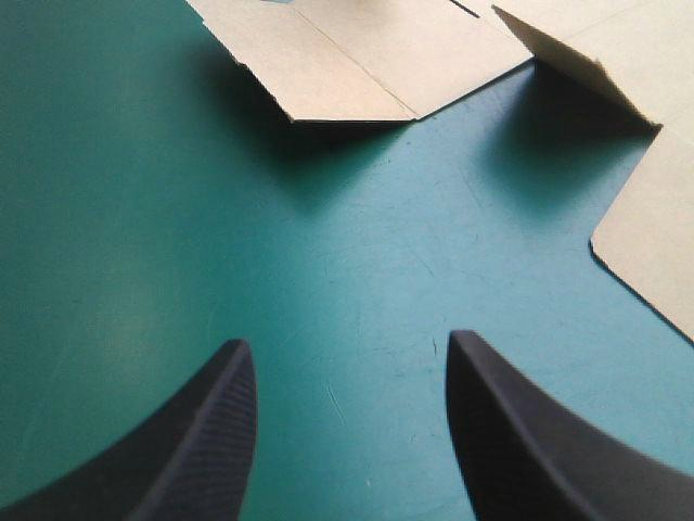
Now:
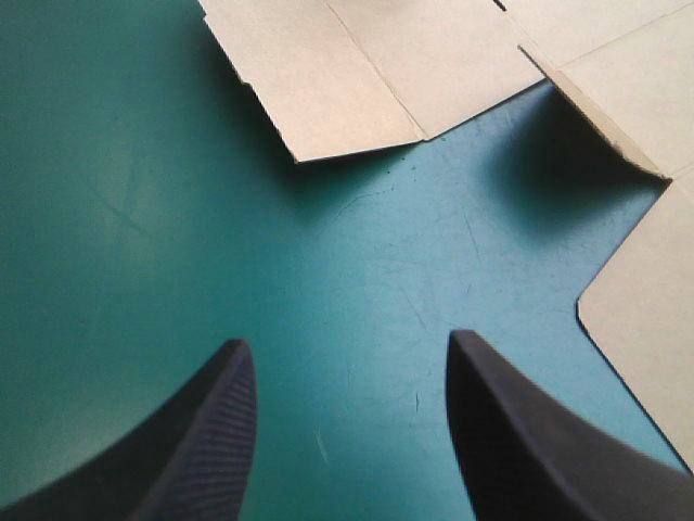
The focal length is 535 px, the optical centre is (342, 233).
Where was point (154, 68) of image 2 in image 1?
[156, 87]
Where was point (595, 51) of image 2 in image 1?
[568, 39]
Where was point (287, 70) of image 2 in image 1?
[280, 60]
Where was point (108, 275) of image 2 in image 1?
[106, 258]
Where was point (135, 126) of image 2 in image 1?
[136, 133]
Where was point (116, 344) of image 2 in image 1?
[111, 320]
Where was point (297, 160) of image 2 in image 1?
[293, 118]
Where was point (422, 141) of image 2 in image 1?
[413, 120]
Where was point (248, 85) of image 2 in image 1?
[244, 65]
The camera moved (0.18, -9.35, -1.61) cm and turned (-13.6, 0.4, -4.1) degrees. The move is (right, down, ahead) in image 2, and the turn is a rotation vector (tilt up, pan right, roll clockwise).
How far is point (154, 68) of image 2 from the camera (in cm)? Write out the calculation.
Match in image 1: (156, 87)
Lens distortion: small
With the camera's turn undone = (156, 87) rotated by (13.6, -0.4, 4.1) degrees = (149, -78)
Shift in y = -78 - 68 = -146 px
Pixels from centre = -78 - 233 = -311 px
Depth = (focal length * move down - pixels from centre * move ahead) / shift = (535 * (-9.35) - (-311) * (-1.61)) / (-146) = (-5002.25 - 500.71) / (-146) = -5502.96 / (-146) = 37.7 cm
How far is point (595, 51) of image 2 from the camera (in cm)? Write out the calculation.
Match in image 1: (568, 39)
Lens distortion: small
With the camera's turn undone = (568, 39) rotated by (13.6, -0.4, 4.1) degrees = (611, -101)
Shift in y = -101 - 51 = -152 px
Pixels from centre = -101 - 233 = -334 px
Depth = (focal length * move down - pixels from centre * move ahead) / shift = (535 * (-9.35) - (-334) * (-1.61)) / (-152) = (-5002.25 - 537.74) / (-152) = -5539.99 / (-152) = 36.4 cm
